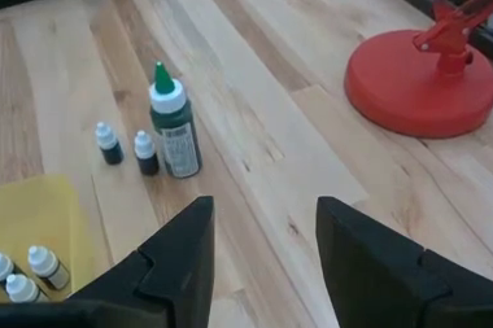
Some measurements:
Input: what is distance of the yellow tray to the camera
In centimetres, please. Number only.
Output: 33.1
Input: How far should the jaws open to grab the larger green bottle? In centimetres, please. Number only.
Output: 3.3
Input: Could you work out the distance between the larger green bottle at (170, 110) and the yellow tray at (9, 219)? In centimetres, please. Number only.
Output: 15.3
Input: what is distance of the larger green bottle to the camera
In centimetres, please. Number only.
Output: 33.2
